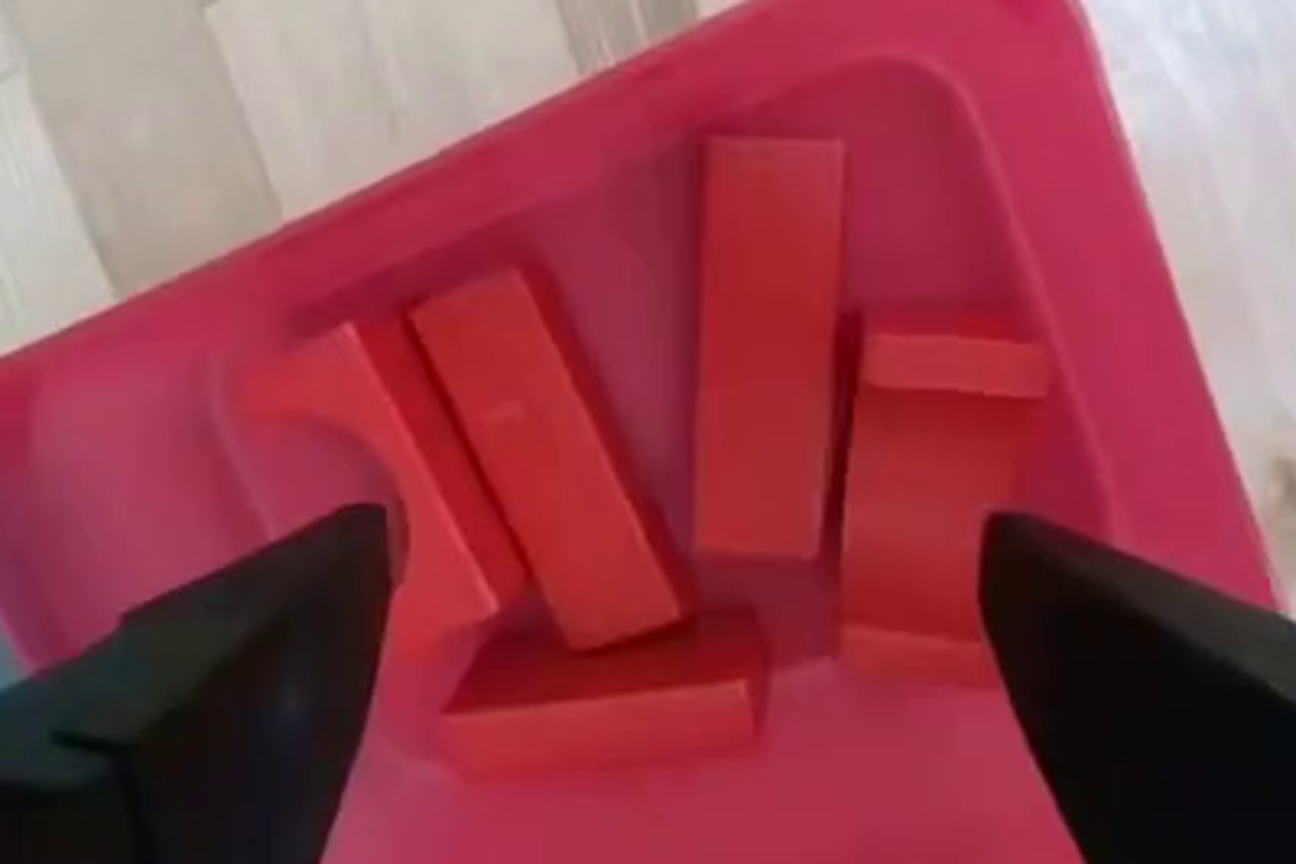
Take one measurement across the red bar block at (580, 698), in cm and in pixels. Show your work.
Actual span: about 5.9 cm
Edge pixels: (447, 712), (763, 681)
Span in the image = sqrt((763 - 447)^2 + (712 - 681)^2) = 318 px
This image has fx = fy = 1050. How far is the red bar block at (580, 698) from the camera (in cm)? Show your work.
Distance = focal length * actual span / span in the image = 1050 * 5.9 / 318 = 19.5 cm
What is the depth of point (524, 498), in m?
0.200
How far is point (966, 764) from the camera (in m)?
0.211
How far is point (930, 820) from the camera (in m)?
0.213
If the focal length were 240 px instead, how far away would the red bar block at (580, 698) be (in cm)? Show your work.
Distance = focal length * actual span / span in the image = 240 * 5.9 / 318 = 4.5 cm
